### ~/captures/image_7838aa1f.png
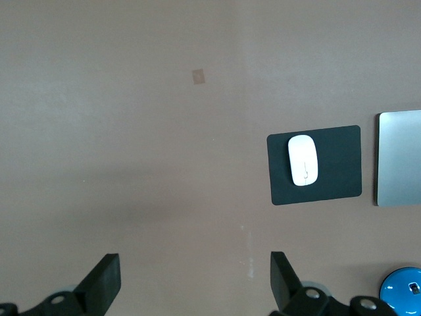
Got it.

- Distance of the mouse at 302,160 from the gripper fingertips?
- 44 cm
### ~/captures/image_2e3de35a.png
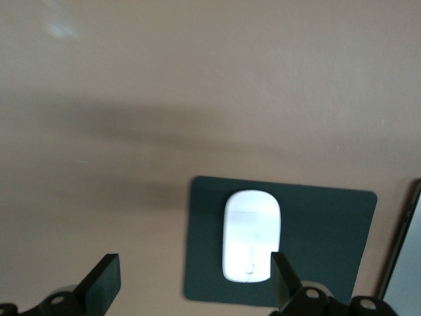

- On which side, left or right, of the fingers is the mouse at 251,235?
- Right
